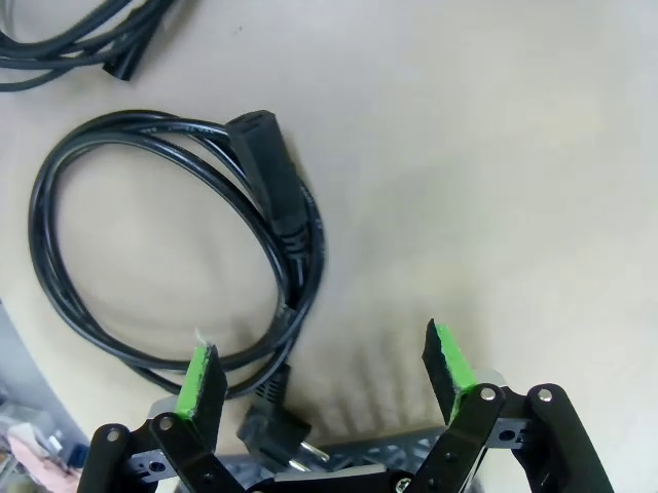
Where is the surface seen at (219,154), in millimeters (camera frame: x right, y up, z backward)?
(-47, 42, -153)

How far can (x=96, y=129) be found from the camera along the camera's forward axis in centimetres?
14.4

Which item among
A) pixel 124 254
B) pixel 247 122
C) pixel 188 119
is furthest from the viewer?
pixel 124 254

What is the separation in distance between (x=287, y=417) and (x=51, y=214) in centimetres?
17.6

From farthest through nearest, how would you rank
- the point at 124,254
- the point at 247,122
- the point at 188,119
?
the point at 124,254 → the point at 188,119 → the point at 247,122

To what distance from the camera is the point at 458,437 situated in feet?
0.26

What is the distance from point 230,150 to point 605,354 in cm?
25.2

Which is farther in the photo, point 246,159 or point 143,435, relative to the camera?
point 246,159

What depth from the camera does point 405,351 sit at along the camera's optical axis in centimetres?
19.0

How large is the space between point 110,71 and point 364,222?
0.13 m

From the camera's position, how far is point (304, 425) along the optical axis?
7.98 inches

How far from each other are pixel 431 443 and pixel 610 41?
248 millimetres

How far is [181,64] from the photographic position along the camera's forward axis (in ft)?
0.46

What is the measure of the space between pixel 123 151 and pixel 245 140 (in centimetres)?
7.8

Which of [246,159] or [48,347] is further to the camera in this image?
[48,347]

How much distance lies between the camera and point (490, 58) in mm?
136

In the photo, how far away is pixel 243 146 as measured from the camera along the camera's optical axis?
124 millimetres

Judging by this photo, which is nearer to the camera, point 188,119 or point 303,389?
point 188,119

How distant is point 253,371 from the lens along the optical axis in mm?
189

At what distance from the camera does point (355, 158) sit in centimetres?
15.5

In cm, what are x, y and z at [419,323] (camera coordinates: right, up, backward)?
(4.6, -3.6, -18.4)

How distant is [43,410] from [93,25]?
2346 mm

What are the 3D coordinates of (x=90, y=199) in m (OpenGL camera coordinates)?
(-0.123, 0.027, -0.164)
